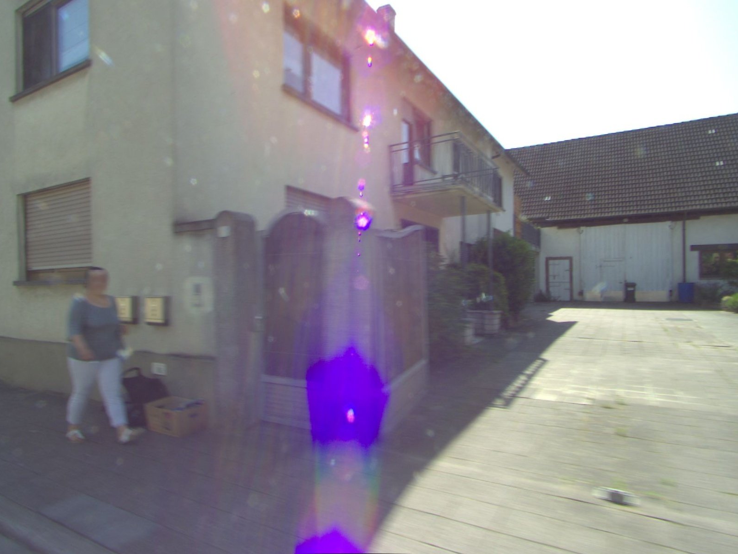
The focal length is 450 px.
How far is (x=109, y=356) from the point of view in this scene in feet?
13.8

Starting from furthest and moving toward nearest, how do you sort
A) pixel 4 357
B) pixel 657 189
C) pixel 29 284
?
pixel 657 189 > pixel 4 357 > pixel 29 284

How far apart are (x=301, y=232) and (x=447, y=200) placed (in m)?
5.87

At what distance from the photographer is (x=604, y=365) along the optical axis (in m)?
7.47

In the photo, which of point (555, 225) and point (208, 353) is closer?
point (208, 353)

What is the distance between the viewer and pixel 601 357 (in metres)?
8.23

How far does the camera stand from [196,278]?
472cm

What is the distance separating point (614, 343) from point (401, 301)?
7.25 meters

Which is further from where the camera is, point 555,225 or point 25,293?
point 555,225

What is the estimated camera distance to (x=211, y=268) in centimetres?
459

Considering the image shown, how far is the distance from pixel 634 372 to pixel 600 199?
62.6 ft

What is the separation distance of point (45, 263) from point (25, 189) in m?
1.14

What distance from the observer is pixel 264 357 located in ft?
14.8

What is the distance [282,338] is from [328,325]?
0.73 metres

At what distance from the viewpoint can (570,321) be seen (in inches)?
581

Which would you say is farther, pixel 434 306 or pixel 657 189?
pixel 657 189

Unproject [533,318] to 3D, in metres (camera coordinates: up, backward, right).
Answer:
(-1.33, -15.26, 5.45)

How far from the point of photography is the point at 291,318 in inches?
169

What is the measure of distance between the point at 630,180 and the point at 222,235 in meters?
24.8

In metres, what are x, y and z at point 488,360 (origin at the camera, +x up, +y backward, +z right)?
(-1.43, -8.19, 2.13)

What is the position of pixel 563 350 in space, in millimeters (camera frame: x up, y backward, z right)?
(-1384, -9009, 3807)

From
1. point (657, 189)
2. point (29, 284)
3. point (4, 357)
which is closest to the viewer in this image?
point (29, 284)

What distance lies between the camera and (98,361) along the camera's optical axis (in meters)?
4.12
